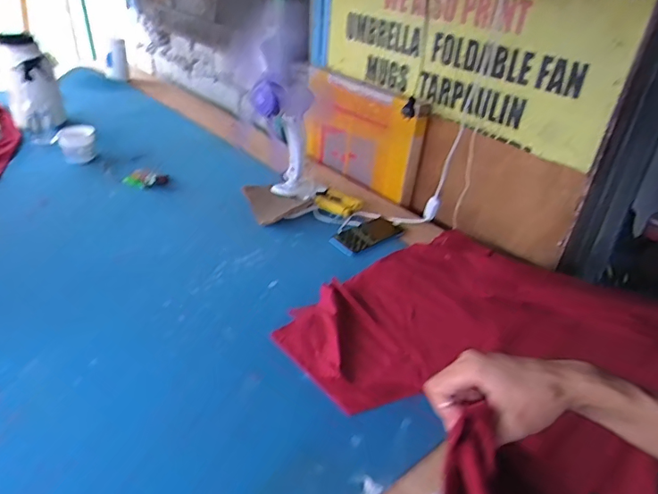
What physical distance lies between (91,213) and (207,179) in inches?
11.18

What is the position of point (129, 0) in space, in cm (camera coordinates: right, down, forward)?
(-94.6, -116.4, 231.8)

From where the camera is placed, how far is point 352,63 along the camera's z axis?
1350 mm

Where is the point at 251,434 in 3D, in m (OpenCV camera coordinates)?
(-0.110, 0.264, 0.702)

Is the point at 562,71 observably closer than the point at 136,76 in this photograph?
Yes

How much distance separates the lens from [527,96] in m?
1.003

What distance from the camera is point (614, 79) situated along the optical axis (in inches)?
36.52

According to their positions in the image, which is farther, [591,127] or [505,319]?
[591,127]

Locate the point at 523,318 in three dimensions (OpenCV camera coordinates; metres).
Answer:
(0.332, 0.122, 0.876)

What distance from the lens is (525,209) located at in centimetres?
110.0

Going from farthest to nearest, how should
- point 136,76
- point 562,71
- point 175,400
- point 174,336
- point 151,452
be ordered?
point 136,76 > point 562,71 > point 174,336 > point 175,400 > point 151,452

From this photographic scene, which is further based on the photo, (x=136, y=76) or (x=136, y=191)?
(x=136, y=76)

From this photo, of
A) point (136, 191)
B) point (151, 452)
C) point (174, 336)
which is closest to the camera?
point (151, 452)

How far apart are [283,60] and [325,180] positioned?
0.504m

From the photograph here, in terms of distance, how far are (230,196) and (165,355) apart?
1.502 feet

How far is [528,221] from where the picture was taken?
110.6 centimetres

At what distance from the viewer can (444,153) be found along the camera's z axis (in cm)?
121.3

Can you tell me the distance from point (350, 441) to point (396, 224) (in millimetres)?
580

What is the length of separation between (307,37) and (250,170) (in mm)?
496

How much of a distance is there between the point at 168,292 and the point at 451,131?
28.47 inches

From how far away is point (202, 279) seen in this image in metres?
0.945

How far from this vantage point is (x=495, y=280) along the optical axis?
93.3 cm

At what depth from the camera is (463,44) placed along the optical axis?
1077 millimetres
